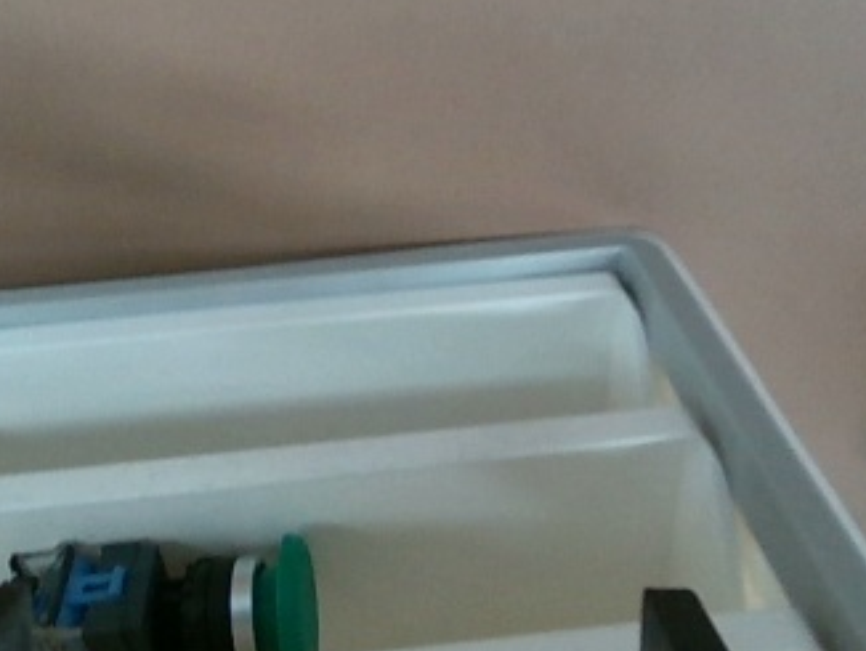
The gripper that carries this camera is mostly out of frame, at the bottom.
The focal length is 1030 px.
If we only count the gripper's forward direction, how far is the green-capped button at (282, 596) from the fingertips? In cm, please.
8.3 centimetres
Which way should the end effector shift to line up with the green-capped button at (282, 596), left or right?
left
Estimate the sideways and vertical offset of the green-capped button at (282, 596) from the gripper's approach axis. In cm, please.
1.9 centimetres to the left, 2.7 centimetres down
